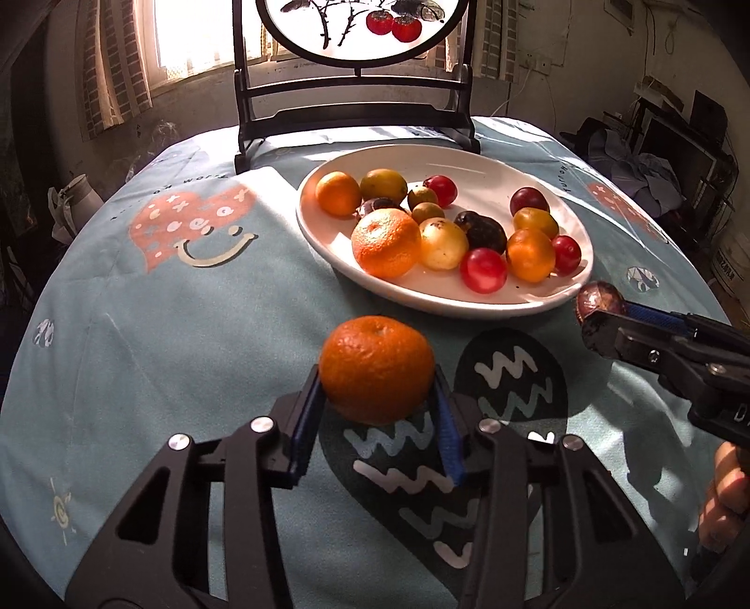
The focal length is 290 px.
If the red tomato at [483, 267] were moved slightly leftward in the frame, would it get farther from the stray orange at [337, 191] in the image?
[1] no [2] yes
1
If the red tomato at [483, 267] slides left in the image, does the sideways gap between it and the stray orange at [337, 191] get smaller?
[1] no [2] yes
2
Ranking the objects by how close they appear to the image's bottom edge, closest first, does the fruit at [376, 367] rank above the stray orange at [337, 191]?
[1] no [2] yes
2
